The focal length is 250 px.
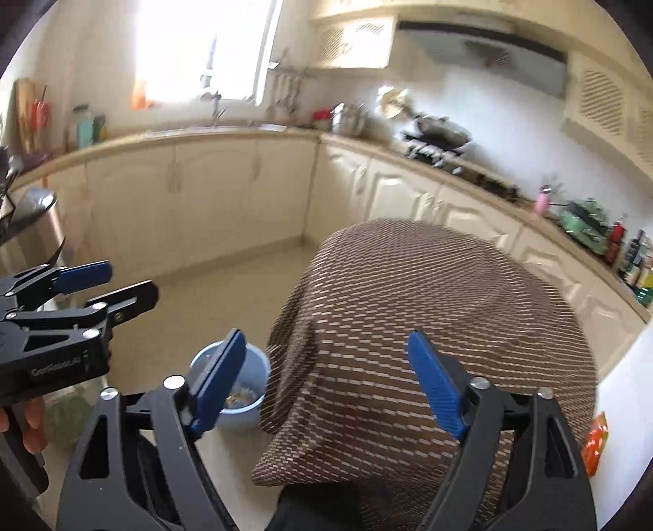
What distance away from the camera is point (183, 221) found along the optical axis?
1104 mm

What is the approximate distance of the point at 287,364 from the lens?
0.353 metres

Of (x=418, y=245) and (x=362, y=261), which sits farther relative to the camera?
(x=418, y=245)

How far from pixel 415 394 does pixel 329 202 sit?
1.420m

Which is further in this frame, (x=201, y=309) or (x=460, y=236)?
(x=201, y=309)

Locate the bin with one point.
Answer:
(254,408)

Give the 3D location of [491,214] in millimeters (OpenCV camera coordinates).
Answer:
(678, -212, 856)

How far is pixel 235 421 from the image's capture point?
577mm

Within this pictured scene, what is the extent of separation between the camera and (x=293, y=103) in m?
1.706

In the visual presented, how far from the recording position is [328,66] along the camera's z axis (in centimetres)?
146.9

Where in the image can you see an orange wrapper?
(595, 443)

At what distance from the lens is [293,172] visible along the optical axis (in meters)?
1.435

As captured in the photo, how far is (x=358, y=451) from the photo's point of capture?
186 mm

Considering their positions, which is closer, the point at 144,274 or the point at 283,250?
the point at 144,274

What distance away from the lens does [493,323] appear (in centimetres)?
29.0

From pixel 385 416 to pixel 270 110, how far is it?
2011 mm

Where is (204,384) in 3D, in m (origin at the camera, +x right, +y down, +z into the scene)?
(-0.044, 0.043, 0.077)

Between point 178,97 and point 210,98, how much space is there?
0.246 metres

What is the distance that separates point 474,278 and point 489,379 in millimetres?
224
